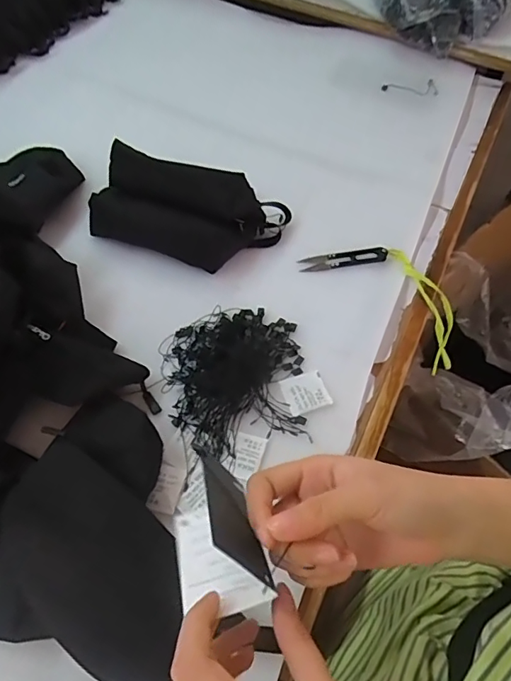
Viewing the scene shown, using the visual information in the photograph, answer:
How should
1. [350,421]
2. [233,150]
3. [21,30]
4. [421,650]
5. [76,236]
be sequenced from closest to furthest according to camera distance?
1. [421,650]
2. [350,421]
3. [76,236]
4. [233,150]
5. [21,30]

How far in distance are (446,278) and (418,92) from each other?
0.290 metres

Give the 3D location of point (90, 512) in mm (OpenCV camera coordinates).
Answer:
(-122, 128, 370)

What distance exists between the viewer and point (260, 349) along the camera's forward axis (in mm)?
501

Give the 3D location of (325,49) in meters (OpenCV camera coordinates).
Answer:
(0.108, -0.446, 0.764)

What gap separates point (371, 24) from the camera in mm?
805

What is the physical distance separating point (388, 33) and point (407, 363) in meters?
0.595

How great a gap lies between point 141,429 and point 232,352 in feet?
0.349

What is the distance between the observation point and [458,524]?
281mm

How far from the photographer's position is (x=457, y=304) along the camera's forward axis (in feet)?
2.842

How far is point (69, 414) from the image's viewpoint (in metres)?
0.426

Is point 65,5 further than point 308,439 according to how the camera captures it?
Yes

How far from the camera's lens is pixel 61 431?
1.322 ft

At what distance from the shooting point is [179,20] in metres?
0.826

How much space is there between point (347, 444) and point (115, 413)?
0.700 feet

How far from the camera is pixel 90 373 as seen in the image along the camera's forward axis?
455 mm

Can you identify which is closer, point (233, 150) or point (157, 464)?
point (157, 464)

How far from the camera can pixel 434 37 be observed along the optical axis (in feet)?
2.546

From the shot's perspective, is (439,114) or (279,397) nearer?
(279,397)

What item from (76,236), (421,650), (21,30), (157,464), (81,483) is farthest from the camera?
(21,30)

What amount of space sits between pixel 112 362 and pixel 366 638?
0.314 metres

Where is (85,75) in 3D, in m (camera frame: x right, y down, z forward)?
(-0.254, -0.397, 0.748)

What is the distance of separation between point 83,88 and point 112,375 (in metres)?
0.501
